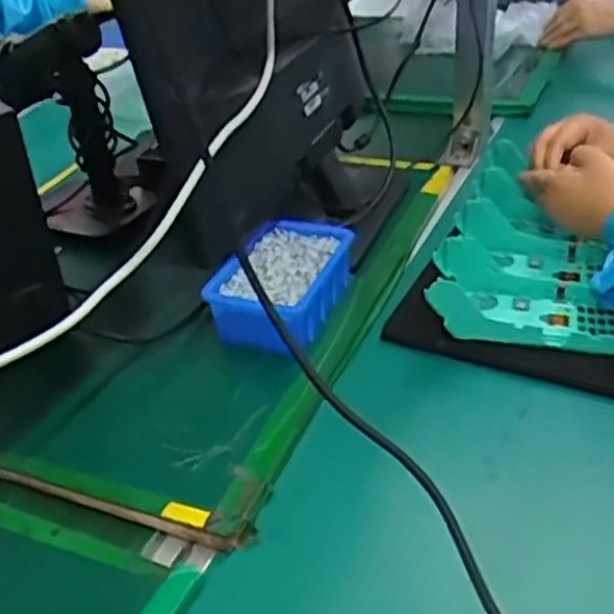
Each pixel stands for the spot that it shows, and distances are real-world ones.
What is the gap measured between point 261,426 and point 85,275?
0.406 meters

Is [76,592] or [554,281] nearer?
[76,592]

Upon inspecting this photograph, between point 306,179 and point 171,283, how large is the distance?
177mm

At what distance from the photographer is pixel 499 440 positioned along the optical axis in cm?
61.7

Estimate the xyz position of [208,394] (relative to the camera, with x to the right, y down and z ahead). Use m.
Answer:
(-0.091, 0.081, 0.719)

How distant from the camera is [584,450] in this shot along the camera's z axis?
1.956 feet

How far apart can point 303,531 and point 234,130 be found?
364mm

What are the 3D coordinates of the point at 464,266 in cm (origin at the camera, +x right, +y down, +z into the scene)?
(14.5, -3.7, 72.3)

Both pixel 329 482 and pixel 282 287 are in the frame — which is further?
pixel 282 287

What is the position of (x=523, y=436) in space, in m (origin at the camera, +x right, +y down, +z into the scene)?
(0.168, 0.100, 0.615)

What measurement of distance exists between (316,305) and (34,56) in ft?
1.352

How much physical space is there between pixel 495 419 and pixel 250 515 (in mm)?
219

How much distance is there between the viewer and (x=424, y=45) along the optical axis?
140.8 cm

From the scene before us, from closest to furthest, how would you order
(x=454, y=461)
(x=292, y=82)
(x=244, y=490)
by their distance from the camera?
(x=244, y=490) → (x=454, y=461) → (x=292, y=82)

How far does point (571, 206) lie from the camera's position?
75.2cm

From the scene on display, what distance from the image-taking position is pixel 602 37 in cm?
132.7

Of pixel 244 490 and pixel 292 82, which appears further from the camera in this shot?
pixel 292 82

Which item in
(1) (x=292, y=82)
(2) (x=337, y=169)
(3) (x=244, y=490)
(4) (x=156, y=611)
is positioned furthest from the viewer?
(2) (x=337, y=169)

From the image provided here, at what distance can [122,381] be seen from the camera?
717 mm

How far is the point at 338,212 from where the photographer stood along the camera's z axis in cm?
82.4

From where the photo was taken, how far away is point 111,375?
2.326 ft

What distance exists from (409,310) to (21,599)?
14.98 inches

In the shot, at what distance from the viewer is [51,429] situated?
27.87 inches
